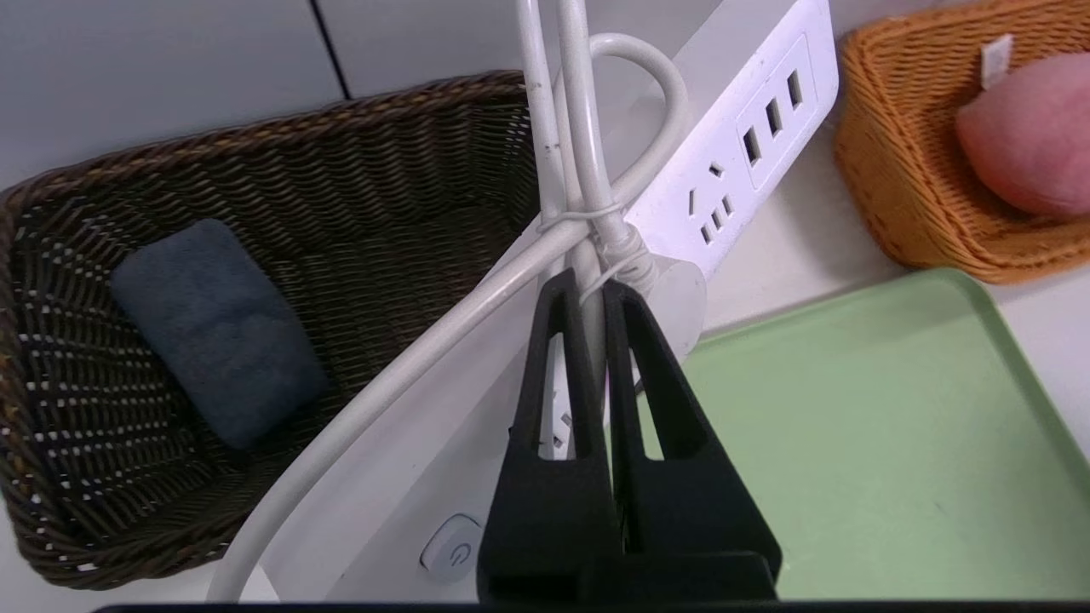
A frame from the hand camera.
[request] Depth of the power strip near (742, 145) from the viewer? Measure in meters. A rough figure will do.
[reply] It's 0.21m away.
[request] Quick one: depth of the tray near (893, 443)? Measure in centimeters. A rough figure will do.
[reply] Approximately 38cm.
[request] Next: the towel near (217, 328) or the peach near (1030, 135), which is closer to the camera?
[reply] the towel
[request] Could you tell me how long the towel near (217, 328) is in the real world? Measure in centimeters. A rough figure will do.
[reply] Probably 11cm.
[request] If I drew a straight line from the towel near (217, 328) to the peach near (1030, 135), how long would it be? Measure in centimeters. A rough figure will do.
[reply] About 56cm apart.
